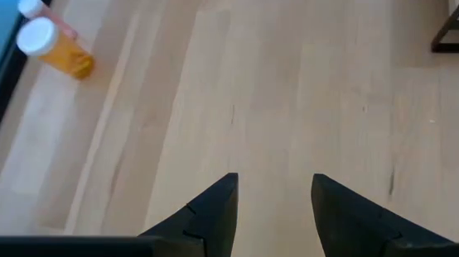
To line up the gripper with the smaller bottle at (x=33, y=4), which way, right or left, should the gripper be moved in the camera's view?
Answer: Left
When a scanner sweeps this picture from top to bottom, does it reach the orange bottle at (x=55, y=49) earlier than the smaller bottle at (x=33, y=4)?
Answer: No
